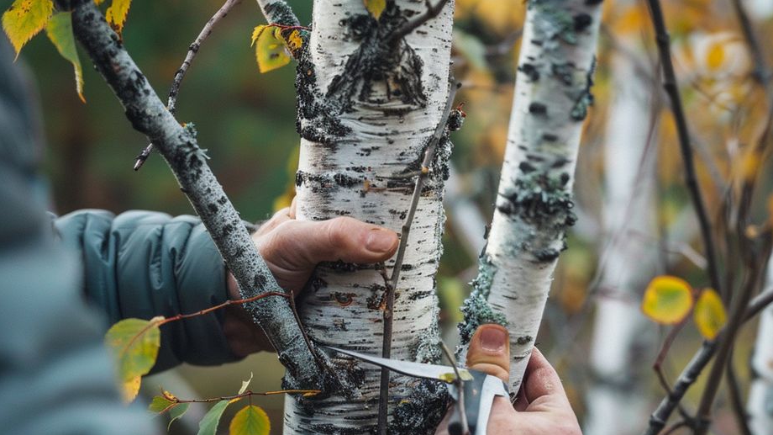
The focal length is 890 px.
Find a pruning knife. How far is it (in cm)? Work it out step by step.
Position in the image: (455, 382)
Edges: (324, 346), (489, 411)
Size in the image = √((489 - 324)² + (411 - 346)²) = 177 px
Actual size ≈ 12.4 cm
Depth = focal length · actual size / size in the image = 890 · 12.4 / 177 = 62.4 cm
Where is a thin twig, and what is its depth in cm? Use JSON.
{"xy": [398, 263], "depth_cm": 64.5}
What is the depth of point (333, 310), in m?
0.685
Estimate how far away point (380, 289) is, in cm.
68.3
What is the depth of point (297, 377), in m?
0.667
